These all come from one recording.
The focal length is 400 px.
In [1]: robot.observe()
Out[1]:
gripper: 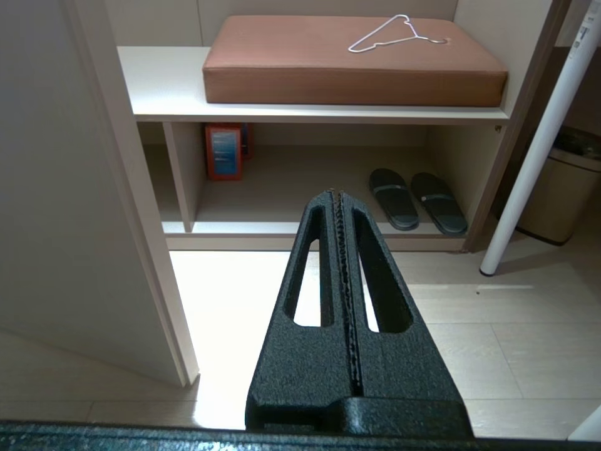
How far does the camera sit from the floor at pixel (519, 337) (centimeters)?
The depth of the floor at pixel (519, 337) is 98.9 cm.

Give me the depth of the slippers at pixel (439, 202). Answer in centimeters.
From the lens, the slippers at pixel (439, 202) are about 124.1 cm away.

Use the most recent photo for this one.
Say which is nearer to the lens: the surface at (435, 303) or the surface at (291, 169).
Of the two, the surface at (435, 303) and the surface at (291, 169), the one nearest the camera is the surface at (435, 303).

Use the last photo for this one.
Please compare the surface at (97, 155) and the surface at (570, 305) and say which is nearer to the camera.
Depth-wise, of the surface at (97, 155) and the surface at (570, 305), the nearer is the surface at (97, 155).

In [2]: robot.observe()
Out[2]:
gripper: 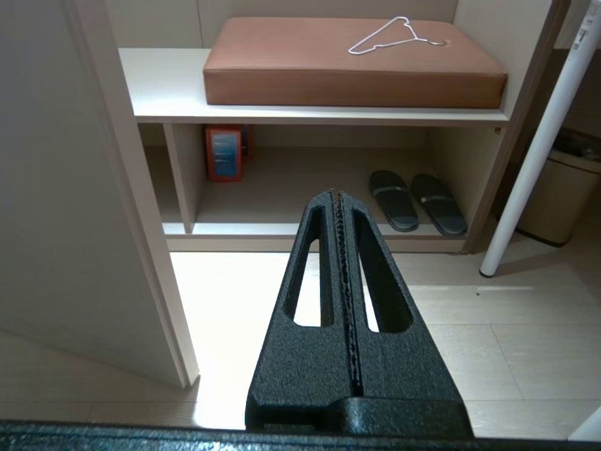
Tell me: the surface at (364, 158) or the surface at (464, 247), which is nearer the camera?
Of the surface at (364, 158) and the surface at (464, 247), the lower depth value goes to the surface at (464, 247).

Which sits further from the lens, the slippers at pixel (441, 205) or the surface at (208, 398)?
Looking at the surface at (208, 398) and the slippers at pixel (441, 205), the one further back is the slippers at pixel (441, 205).

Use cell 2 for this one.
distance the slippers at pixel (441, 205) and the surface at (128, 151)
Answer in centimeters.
The Euclidean distance from the slippers at pixel (441, 205) to the surface at (128, 151) measures 96.8 cm.

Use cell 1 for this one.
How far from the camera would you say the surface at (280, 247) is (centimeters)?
The camera is separated from the surface at (280, 247) by 121.6 cm.

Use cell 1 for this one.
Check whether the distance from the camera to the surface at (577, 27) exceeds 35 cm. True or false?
True

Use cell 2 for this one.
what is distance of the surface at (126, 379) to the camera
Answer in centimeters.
Judging by eye, the surface at (126, 379) is 88.0 cm from the camera.

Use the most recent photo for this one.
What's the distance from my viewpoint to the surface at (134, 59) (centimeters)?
The camera sees the surface at (134, 59) at a depth of 117.5 cm.

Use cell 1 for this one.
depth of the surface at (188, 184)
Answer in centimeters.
Relative to the camera, the surface at (188, 184) sits at a depth of 113.0 cm.

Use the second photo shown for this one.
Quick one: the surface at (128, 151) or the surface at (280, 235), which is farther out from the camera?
Looking at the surface at (280, 235) and the surface at (128, 151), the one further back is the surface at (280, 235).

